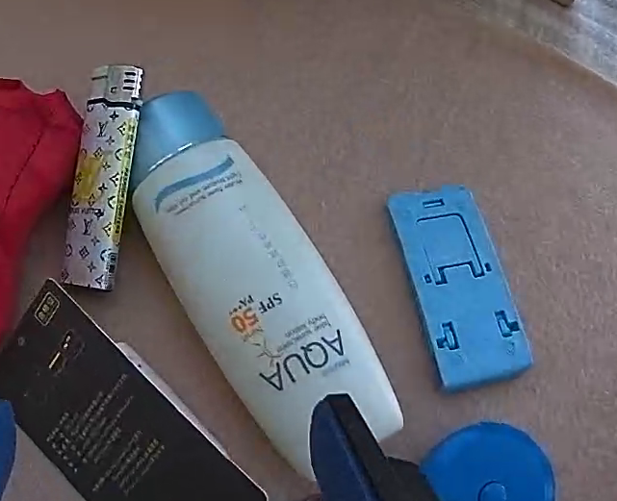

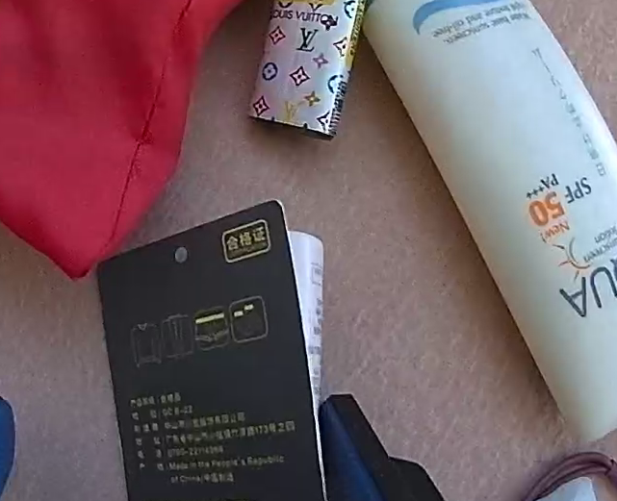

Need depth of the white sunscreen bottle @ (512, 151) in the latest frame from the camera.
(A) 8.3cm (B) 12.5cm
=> B
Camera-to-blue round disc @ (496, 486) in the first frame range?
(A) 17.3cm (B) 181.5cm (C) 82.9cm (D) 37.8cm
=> A
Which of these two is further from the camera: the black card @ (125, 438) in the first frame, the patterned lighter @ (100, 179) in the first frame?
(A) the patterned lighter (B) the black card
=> A
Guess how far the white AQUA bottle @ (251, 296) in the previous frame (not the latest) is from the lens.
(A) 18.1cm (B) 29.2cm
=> A
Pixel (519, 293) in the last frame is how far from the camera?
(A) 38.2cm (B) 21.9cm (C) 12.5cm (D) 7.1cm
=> C
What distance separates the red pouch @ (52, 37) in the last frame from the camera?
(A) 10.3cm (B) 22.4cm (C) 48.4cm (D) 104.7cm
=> A
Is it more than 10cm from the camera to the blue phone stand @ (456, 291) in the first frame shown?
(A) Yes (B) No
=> A
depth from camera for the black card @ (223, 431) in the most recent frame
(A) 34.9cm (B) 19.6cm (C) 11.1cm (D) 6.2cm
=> C
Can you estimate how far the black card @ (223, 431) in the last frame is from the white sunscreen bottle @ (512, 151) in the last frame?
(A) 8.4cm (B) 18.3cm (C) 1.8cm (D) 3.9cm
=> A
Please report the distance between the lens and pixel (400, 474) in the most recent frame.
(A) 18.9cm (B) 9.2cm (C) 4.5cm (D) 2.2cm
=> B
